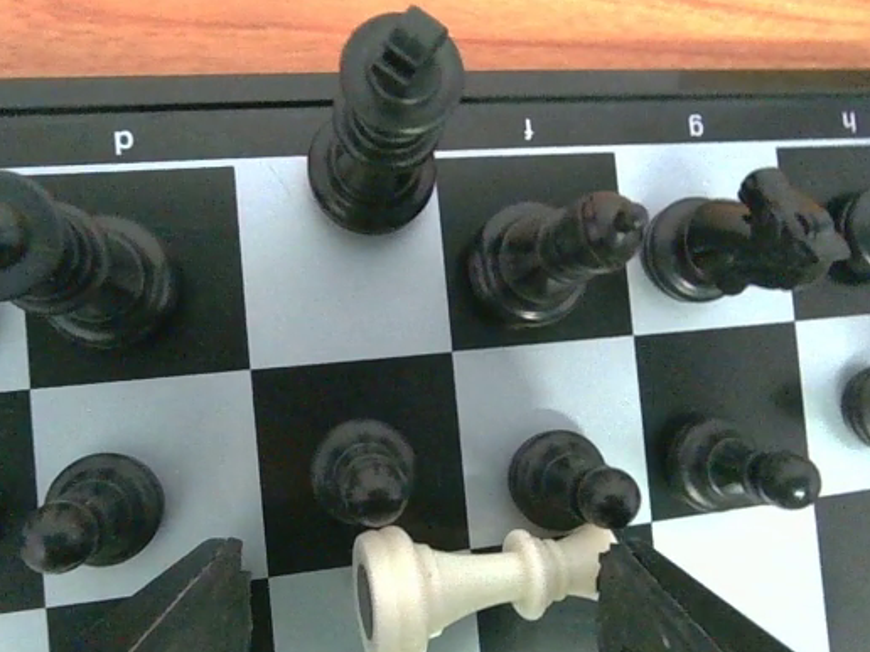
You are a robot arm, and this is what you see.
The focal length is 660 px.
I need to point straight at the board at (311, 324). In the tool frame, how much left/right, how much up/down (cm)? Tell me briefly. It's 1.8 cm left and 3.1 cm up.
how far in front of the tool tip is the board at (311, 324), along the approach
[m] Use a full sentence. In the pointing direction, the distance still to close between the jaws and the board at (311, 324) is 0.022 m.
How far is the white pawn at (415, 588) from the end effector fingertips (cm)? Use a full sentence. The gap from the gripper tips to the white pawn at (415, 588) is around 0.9 cm.
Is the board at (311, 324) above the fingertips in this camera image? Yes.
